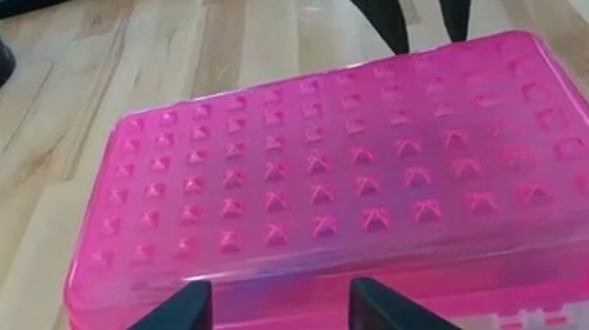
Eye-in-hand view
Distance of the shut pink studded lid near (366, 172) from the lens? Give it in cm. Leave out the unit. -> 20.5
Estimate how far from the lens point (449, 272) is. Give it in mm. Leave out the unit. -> 178
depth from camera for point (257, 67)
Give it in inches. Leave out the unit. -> 16.1
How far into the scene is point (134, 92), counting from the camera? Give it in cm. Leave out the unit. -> 42.2
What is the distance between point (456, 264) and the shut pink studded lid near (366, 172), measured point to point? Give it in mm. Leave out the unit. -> 48
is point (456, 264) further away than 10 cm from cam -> yes
